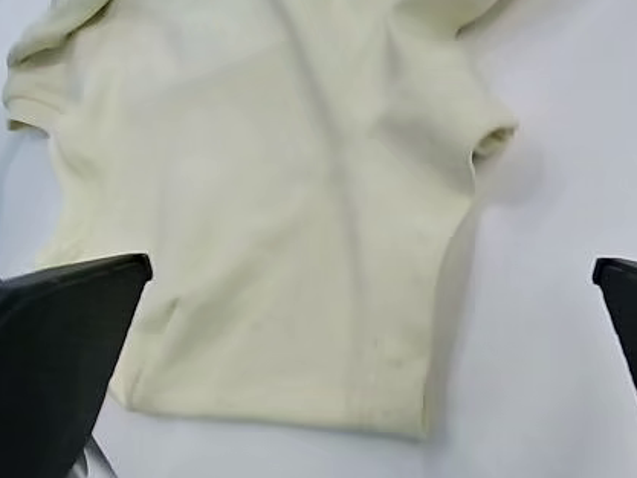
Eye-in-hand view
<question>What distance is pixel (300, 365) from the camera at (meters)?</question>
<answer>0.175 metres</answer>
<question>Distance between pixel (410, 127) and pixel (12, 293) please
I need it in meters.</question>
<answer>0.130 metres</answer>
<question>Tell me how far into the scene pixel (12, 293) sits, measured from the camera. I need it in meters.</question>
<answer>0.070 metres</answer>
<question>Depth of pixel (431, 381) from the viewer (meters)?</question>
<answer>0.144 metres</answer>
